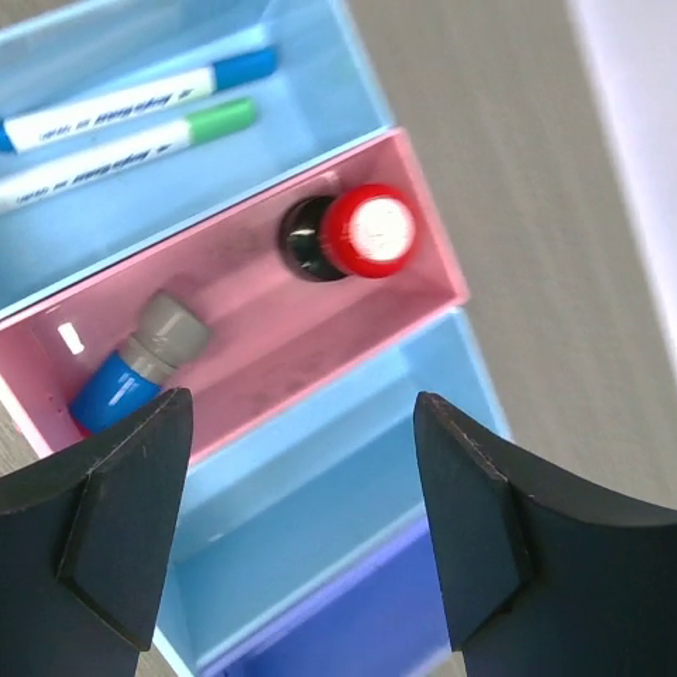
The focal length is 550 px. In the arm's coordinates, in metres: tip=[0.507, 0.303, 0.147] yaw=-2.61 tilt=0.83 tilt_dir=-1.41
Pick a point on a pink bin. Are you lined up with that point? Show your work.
Pink bin: at (254, 312)
Where the gripper would land if lowered straight down: (211, 346)
Error right in the image ≈ 0.021 m
Error up in the image ≈ 0.016 m
Image right, in the arm's axes = (cos(yaw), sin(yaw)) = (cos(-2.61), sin(-2.61)) = (-0.862, -0.507)
Image up, in the arm's axes = (-sin(yaw), cos(yaw)) = (0.507, -0.862)
Move = error right * image right + error up * image up = 0.021 * (-0.862, -0.507) + 0.016 * (0.507, -0.862) = (-0.010, -0.024) m
New position = tip + move = (0.507, 0.303) + (-0.010, -0.024) = (0.497, 0.279) m
Distance to move = sqrt((-0.010)^2 + (-0.024)^2) = 0.026 m
Lined up (within 0.02 m)? 0.026 >= 0.02, so no
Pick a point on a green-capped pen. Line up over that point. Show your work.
Green-capped pen: at (113, 158)
Where the gripper would land if lowered straight down: (211, 346)
Error right in the image ≈ -0.042 m
Error up in the image ≈ 0.083 m
Image right, in the arm's axes = (cos(yaw), sin(yaw)) = (cos(-2.61), sin(-2.61)) = (-0.862, -0.507)
Image up, in the arm's axes = (-sin(yaw), cos(yaw)) = (0.507, -0.862)
Move = error right * image right + error up * image up = -0.042 * (-0.862, -0.507) + 0.083 * (0.507, -0.862) = (0.078, -0.050) m
New position = tip + move = (0.507, 0.303) + (0.078, -0.050) = (0.585, 0.253) m
Distance to move = sqrt(0.078^2 + (-0.050)^2) = 0.093 m
Already lined up (within 0.02 m)? 0.093 >= 0.02, so no
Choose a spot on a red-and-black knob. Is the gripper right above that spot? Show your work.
Red-and-black knob: at (354, 234)
Where the gripper would land if lowered straight down: (211, 346)
Error right in the image ≈ 0.038 m
Error up in the image ≈ 0.049 m
Image right, in the arm's axes = (cos(yaw), sin(yaw)) = (cos(-2.61), sin(-2.61)) = (-0.862, -0.507)
Image up, in the arm's axes = (-sin(yaw), cos(yaw)) = (0.507, -0.862)
Move = error right * image right + error up * image up = 0.038 * (-0.862, -0.507) + 0.049 * (0.507, -0.862) = (-0.008, -0.062) m
New position = tip + move = (0.507, 0.303) + (-0.008, -0.062) = (0.499, 0.241) m
Distance to move = sqrt((-0.008)^2 + (-0.062)^2) = 0.063 m
Lined up (within 0.02 m)? 0.063 >= 0.02, so no
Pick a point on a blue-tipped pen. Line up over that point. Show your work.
Blue-tipped pen: at (133, 103)
Where the gripper would land if lowered straight down: (211, 346)
Error right in the image ≈ -0.033 m
Error up in the image ≈ 0.105 m
Image right, in the arm's axes = (cos(yaw), sin(yaw)) = (cos(-2.61), sin(-2.61)) = (-0.862, -0.507)
Image up, in the arm's axes = (-sin(yaw), cos(yaw)) = (0.507, -0.862)
Move = error right * image right + error up * image up = -0.033 * (-0.862, -0.507) + 0.105 * (0.507, -0.862) = (0.082, -0.074) m
New position = tip + move = (0.507, 0.303) + (0.082, -0.074) = (0.589, 0.229) m
Distance to move = sqrt(0.082^2 + (-0.074)^2) = 0.110 m
Already lined up (within 0.02 m)? 0.110 >= 0.02, so no
